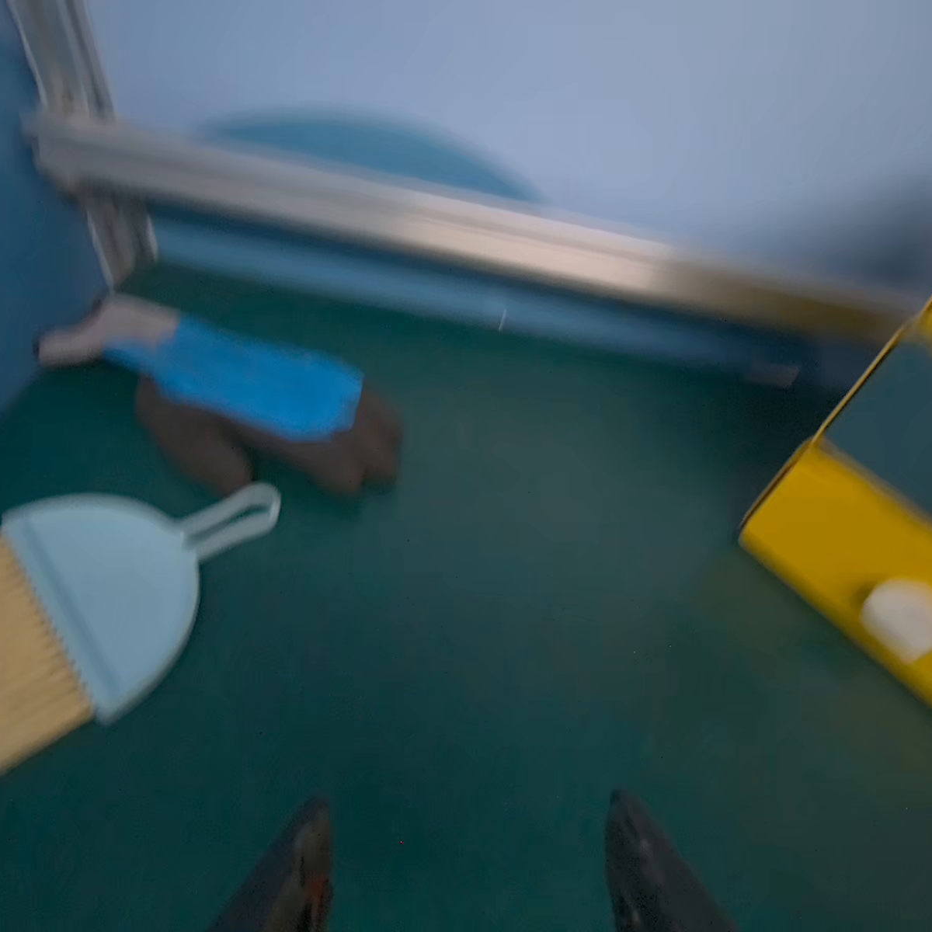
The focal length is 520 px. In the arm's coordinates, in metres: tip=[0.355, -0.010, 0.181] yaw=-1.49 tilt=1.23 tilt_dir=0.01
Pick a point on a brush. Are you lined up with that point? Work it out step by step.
Brush: pixel (56, 612)
Where the gripper would land, going straight down: (400, 907)
Offset right in the picture ≈ -0.165 m
Offset up in the picture ≈ 0.098 m
Picture right, in the arm's axes = (cos(yaw), sin(yaw)) = (cos(-1.49), sin(-1.49)) = (0.081, -0.997)
Picture up, in the arm's axes = (-sin(yaw), cos(yaw)) = (0.997, 0.081)
Move = offset right × picture right + offset up × picture up = -0.165 × (0.081, -0.997) + 0.098 × (0.997, 0.081) = (0.084, 0.172) m
New position = tip + move = (0.355, -0.010) + (0.084, 0.172) = (0.439, 0.162) m
Length of the move = √(0.084² + 0.172²) = 0.191 m
Lined up (within 0.02 m)? 0.191 ≥ 0.02, so no
